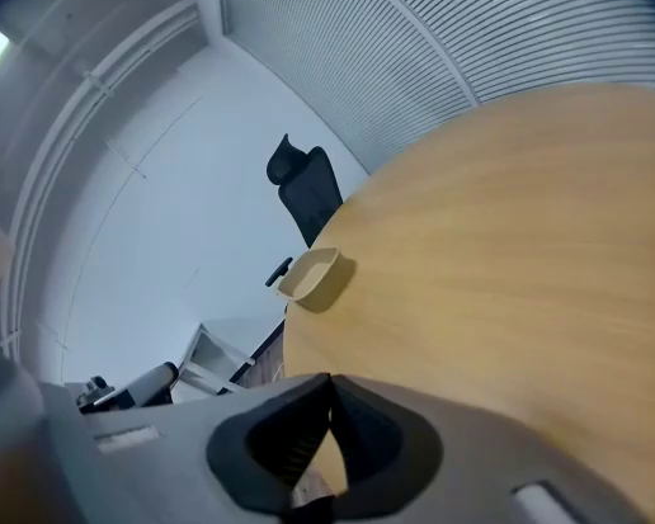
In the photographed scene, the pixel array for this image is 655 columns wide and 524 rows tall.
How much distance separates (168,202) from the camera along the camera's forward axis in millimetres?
1523

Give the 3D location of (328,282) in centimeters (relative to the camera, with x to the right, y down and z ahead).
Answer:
(0.1, 3.6, 33.8)

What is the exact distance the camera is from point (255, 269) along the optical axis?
189.5cm

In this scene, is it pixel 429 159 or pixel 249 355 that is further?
pixel 249 355

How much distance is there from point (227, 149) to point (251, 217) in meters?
0.70

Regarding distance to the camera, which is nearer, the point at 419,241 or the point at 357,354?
the point at 357,354

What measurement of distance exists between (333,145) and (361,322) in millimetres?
1923

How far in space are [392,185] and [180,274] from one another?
6.762 ft

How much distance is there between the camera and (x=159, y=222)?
60.26 inches

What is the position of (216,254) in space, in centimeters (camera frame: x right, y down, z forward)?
(-109.5, -9.2, 175.1)

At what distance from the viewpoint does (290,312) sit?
422 mm

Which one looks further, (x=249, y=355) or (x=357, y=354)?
(x=249, y=355)

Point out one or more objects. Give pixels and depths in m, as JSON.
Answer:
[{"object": "container", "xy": [310, 275], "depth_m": 0.489}]

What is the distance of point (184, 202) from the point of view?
61.92 inches

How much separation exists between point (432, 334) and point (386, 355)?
0.06 metres

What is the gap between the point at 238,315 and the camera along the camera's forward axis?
192.2 centimetres

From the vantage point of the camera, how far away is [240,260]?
6.014ft

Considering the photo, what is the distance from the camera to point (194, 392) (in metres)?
1.77
